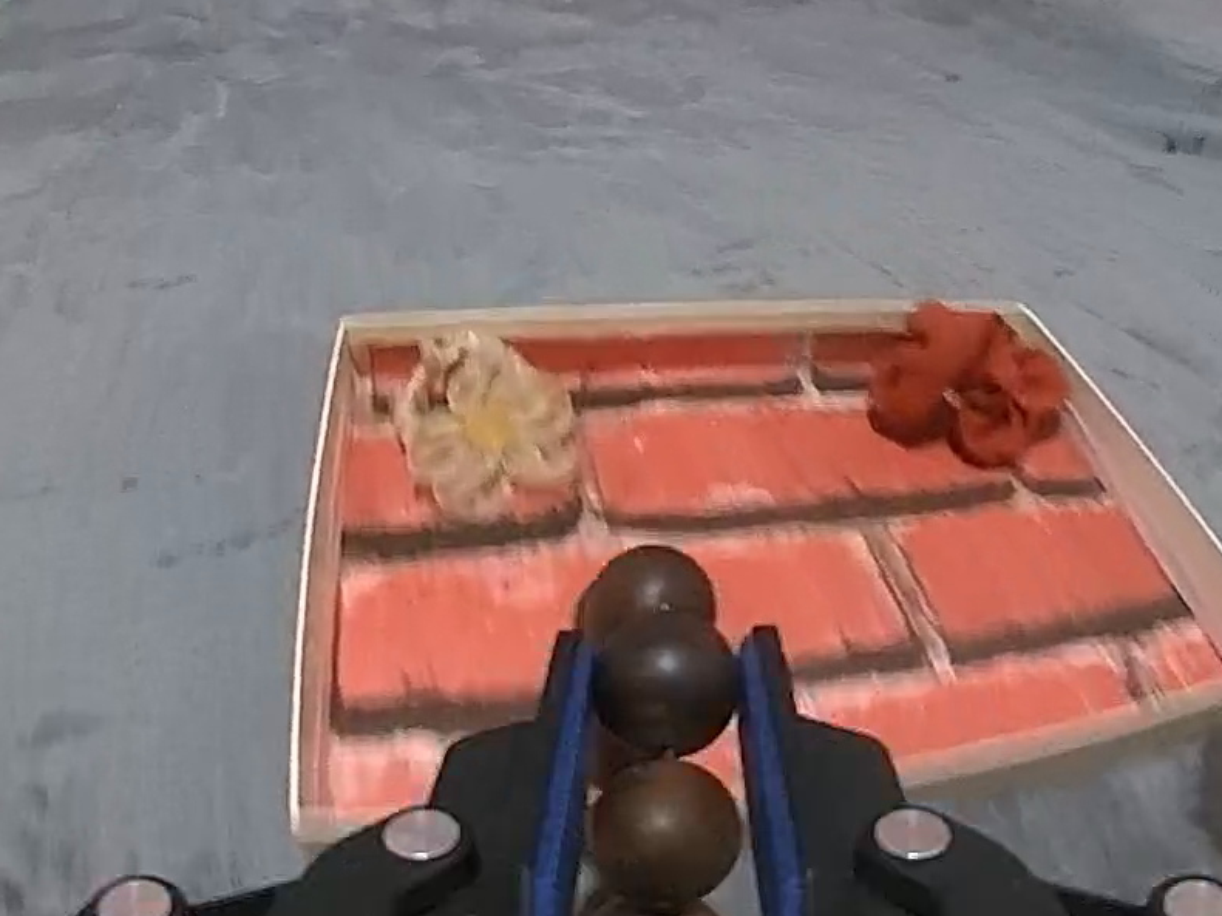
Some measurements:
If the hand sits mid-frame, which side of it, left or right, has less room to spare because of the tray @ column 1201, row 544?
Right
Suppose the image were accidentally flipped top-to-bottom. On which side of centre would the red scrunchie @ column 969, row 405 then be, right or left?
Right
